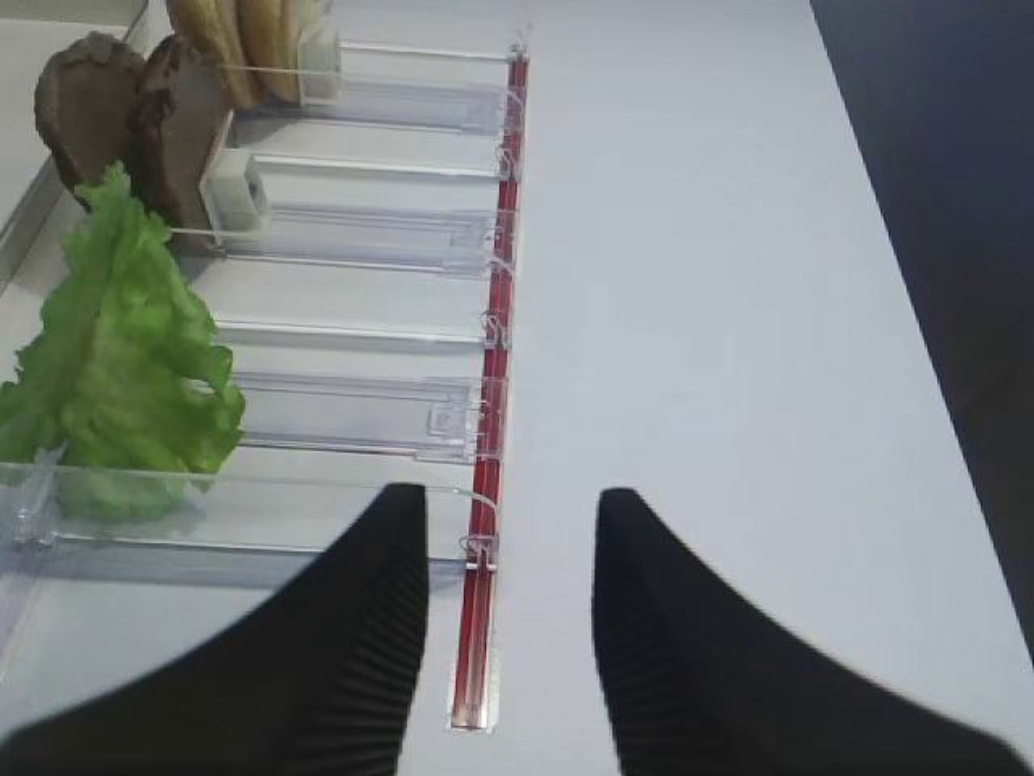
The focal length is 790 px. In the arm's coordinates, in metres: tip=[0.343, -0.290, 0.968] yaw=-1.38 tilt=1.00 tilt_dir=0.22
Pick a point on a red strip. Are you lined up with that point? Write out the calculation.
Red strip: at (488, 421)
Going straight down, the gripper lands at: (537, 745)
Offset right in the picture ≈ -0.019 m
Offset up in the picture ≈ 0.127 m
Picture right, in the arm's axes = (cos(yaw), sin(yaw)) = (cos(-1.38), sin(-1.38)) = (0.190, -0.982)
Picture up, in the arm's axes = (-sin(yaw), cos(yaw)) = (0.982, 0.190)
Move = offset right × picture right + offset up × picture up = -0.019 × (0.190, -0.982) + 0.127 × (0.982, 0.190) = (0.121, 0.043) m
New position = tip + move = (0.343, -0.290) + (0.121, 0.043) = (0.464, -0.247) m
Distance to move = √(0.121² + 0.043²) = 0.128 m
Lined up (within 0.02 m)? 0.128 ≥ 0.02, so no
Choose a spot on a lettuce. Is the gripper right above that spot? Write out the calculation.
Lettuce: at (121, 372)
Going straight down, the gripper lands at: (537, 745)
Offset right in the picture ≈ -0.140 m
Offset up in the picture ≈ 0.107 m
Picture right, in the arm's axes = (cos(yaw), sin(yaw)) = (cos(-1.38), sin(-1.38)) = (0.190, -0.982)
Picture up, in the arm's axes = (-sin(yaw), cos(yaw)) = (0.982, 0.190)
Move = offset right × picture right + offset up × picture up = -0.140 × (0.190, -0.982) + 0.107 × (0.982, 0.190) = (0.078, 0.158) m
New position = tip + move = (0.343, -0.290) + (0.078, 0.158) = (0.421, -0.132) m
Distance to move = √(0.078² + 0.158²) = 0.176 m
Lined up (within 0.02 m)? 0.176 ≥ 0.02, so no
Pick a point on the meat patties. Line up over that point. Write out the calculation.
Meat patties: at (138, 113)
Going straight down, the gripper lands at: (537, 745)
Offset right in the picture ≈ -0.154 m
Offset up in the picture ≈ 0.214 m
Picture right, in the arm's axes = (cos(yaw), sin(yaw)) = (cos(-1.38), sin(-1.38)) = (0.190, -0.982)
Picture up, in the arm's axes = (-sin(yaw), cos(yaw)) = (0.982, 0.190)
Move = offset right × picture right + offset up × picture up = -0.154 × (0.190, -0.982) + 0.214 × (0.982, 0.190) = (0.181, 0.192) m
New position = tip + move = (0.343, -0.290) + (0.181, 0.192) = (0.524, -0.098) m
Distance to move = √(0.181² + 0.192²) = 0.264 m
Lined up to begin with (within 0.02 m)? 0.264 ≥ 0.02, so no
